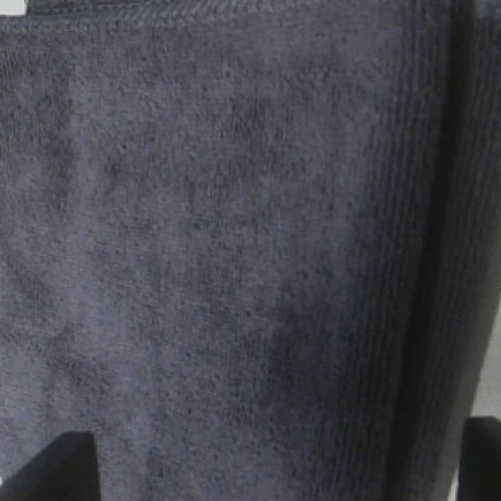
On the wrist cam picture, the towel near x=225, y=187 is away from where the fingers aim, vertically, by 42 mm up.
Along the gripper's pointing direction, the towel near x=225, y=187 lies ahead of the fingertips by 46 mm.
